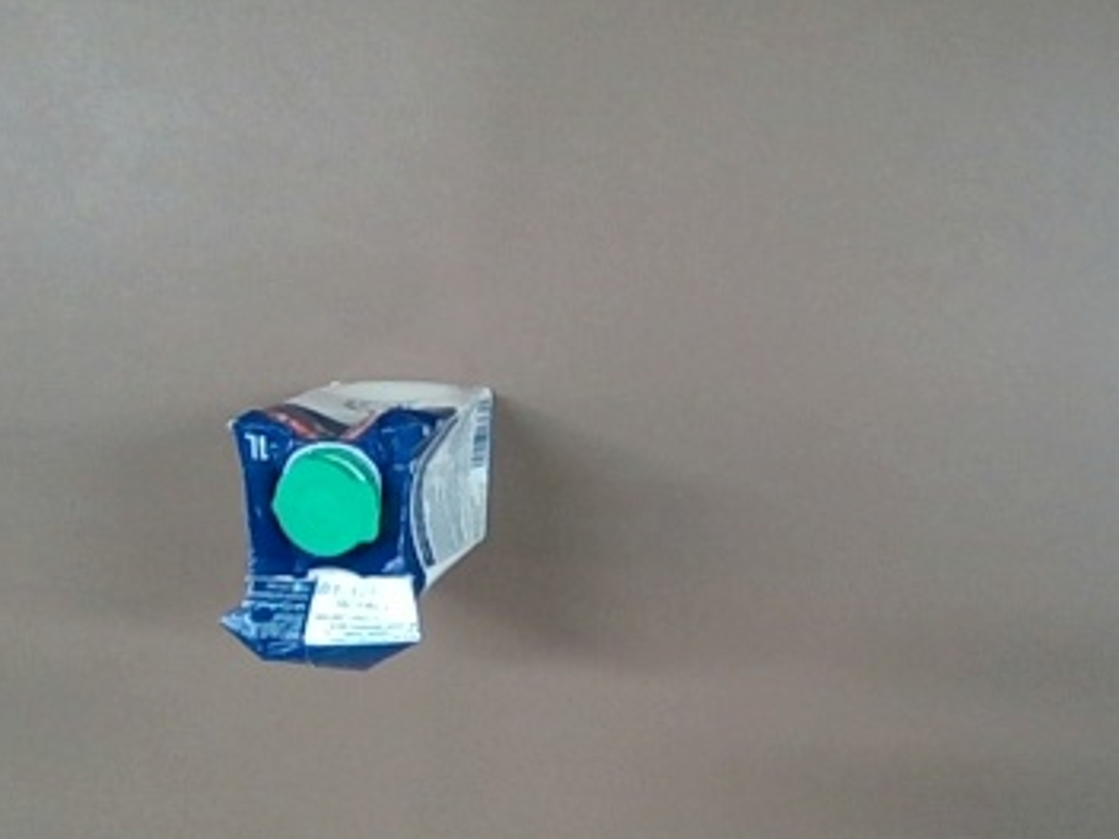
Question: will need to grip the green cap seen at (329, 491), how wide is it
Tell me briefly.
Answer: Around 32 mm across.

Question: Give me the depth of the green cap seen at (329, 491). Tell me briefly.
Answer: Estimated at 364 mm.

